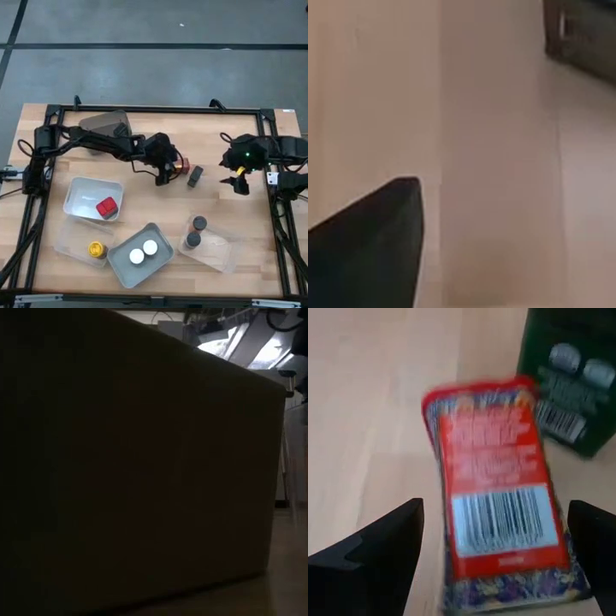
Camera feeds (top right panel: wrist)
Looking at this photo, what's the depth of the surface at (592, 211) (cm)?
24.9 cm from the camera.
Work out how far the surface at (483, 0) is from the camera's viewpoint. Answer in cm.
It's 26.8 cm away.
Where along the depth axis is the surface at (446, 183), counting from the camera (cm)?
Somewhere near 25.8 cm.
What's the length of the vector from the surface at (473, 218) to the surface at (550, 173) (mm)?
Straight line: 34 mm.
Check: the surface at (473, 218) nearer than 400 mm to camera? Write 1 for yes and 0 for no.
1
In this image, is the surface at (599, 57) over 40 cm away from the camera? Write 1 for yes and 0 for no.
0
